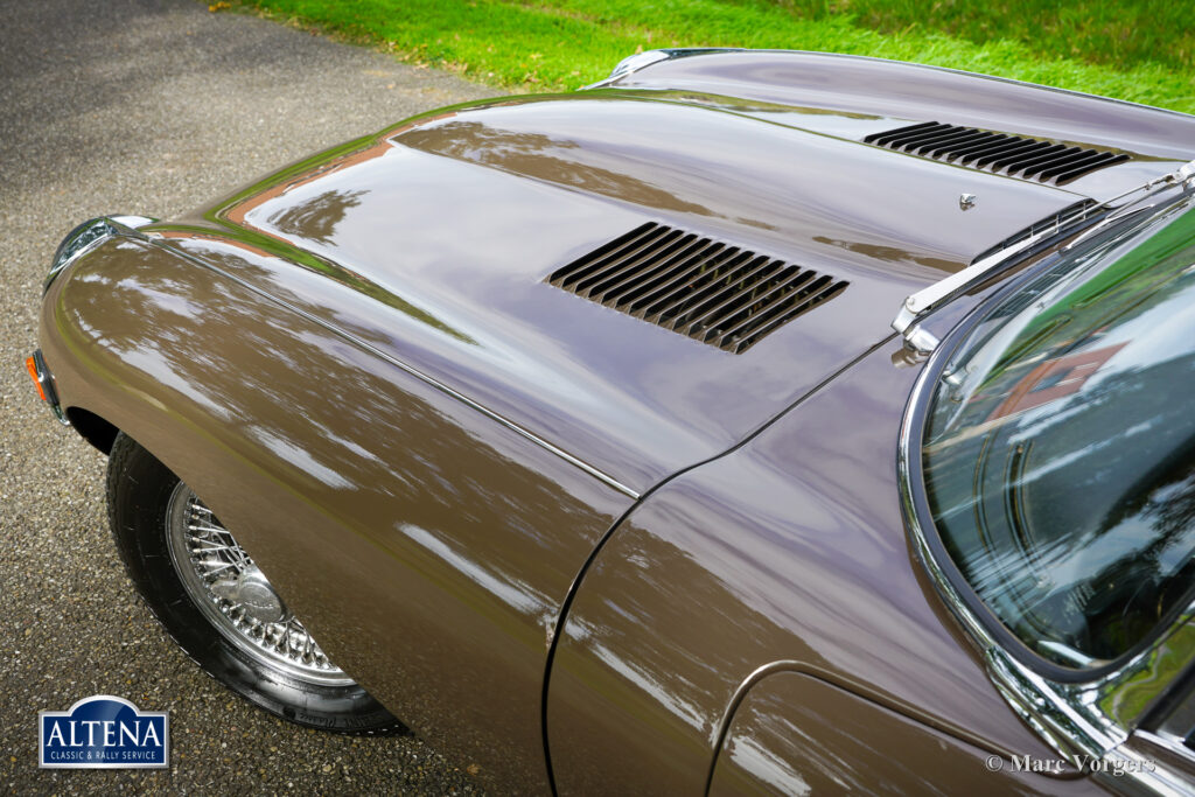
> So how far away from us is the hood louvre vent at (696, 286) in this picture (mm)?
1937 mm from the camera.
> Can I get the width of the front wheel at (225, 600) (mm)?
Best guess: 180 mm.
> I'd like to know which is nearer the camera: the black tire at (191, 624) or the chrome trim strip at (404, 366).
The chrome trim strip is closer.
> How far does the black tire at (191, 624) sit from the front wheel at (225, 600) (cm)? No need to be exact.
They're about 7 cm apart.
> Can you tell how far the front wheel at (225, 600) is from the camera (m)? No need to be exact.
2.31 m or so.
